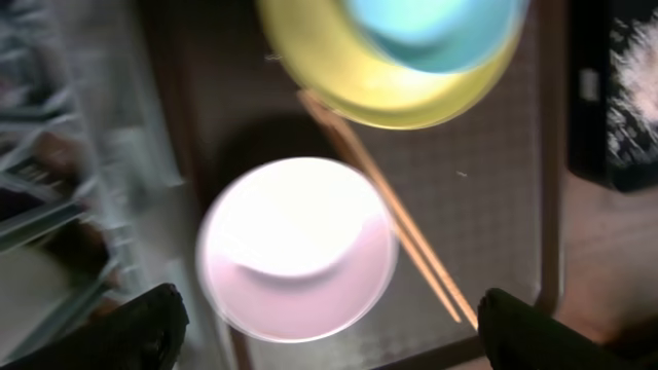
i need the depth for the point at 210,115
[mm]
224 millimetres.
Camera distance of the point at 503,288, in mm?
308 millimetres.
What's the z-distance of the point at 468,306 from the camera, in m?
0.297 metres.
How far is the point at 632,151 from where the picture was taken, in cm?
31.8 centimetres.
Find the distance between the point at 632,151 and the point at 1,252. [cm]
50.5 centimetres.
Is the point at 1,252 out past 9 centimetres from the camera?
Yes.
